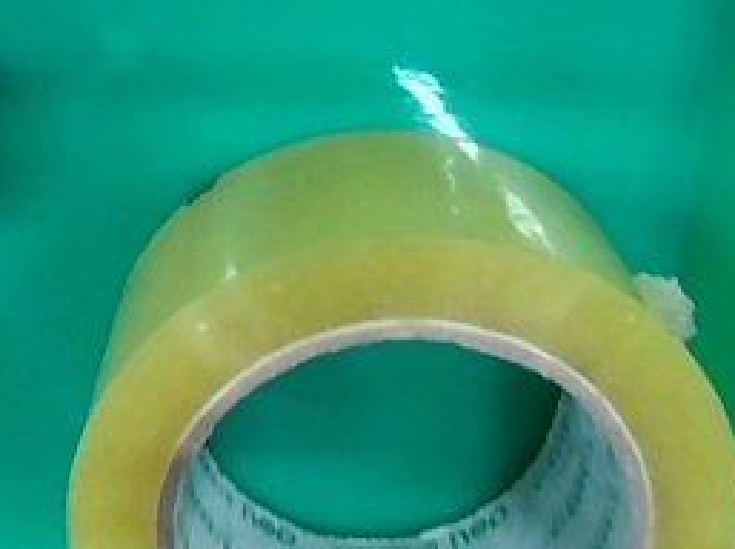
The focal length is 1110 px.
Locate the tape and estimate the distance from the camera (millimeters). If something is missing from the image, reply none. [390, 247], 169 millimetres
